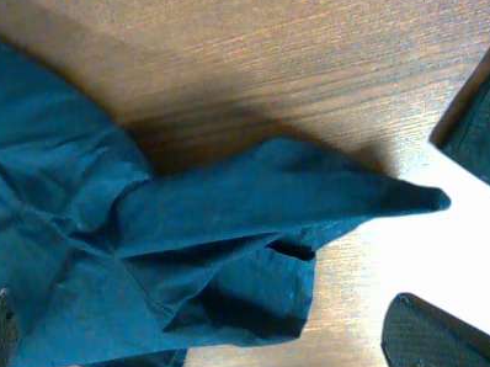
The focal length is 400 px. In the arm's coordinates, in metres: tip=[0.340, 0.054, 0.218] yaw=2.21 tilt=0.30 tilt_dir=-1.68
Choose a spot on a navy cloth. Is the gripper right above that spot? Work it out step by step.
Navy cloth: pixel (10, 197)
Spot straight below the gripper: (263, 156)
Error right in the picture ≈ -0.218 m
Error up in the picture ≈ -0.051 m
Picture right, in the arm's axes = (cos(yaw), sin(yaw)) = (cos(2.21), sin(2.21)) = (-0.597, 0.803)
Picture up, in the arm's axes = (-sin(yaw), cos(yaw)) = (-0.803, -0.597)
Move = error right × picture right + error up × picture up = -0.218 × (-0.597, 0.803) + (-0.051) × (-0.803, -0.597) = (0.171, -0.145) m
Target = tip + move = (0.340, 0.054) + (0.171, -0.145) = (0.511, -0.091) m
Distance to move = √(0.171² + (-0.145)²) = 0.224 m
Lined up (within 0.02 m)? 0.224 ≥ 0.02, so no
